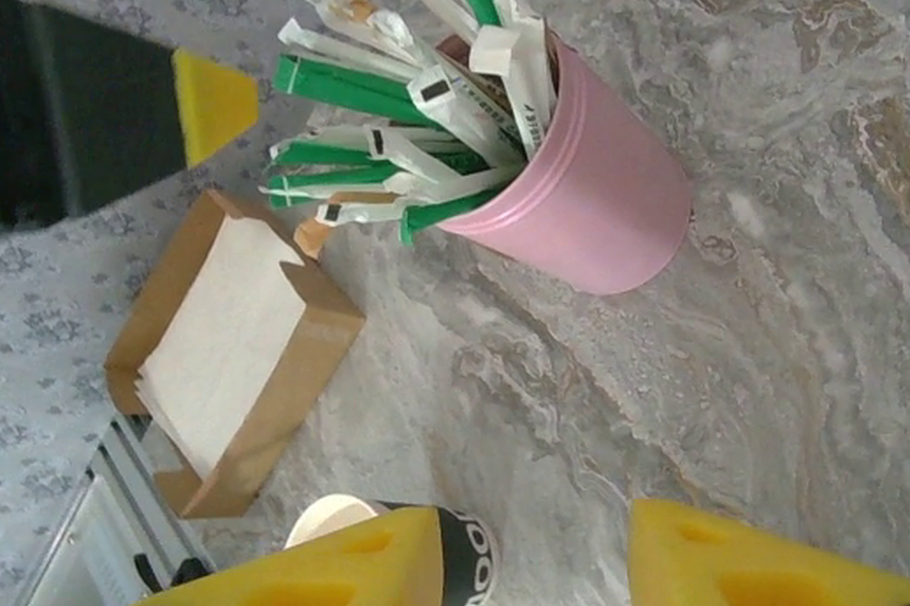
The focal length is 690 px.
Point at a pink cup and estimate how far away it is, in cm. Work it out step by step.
Position in the image: (592, 213)
Endpoints: (539, 267), (635, 118)
Apparent size = sqrt((635 - 539)**2 + (267 - 118)**2) = 177 px
Actual size ~ 9.4 cm
Distance from the camera = focal length * actual size / apparent size = 690 * 9.4 / 177 = 36.6 cm
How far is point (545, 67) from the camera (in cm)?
26.1
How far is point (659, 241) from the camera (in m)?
0.399
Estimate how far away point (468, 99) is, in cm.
26.0
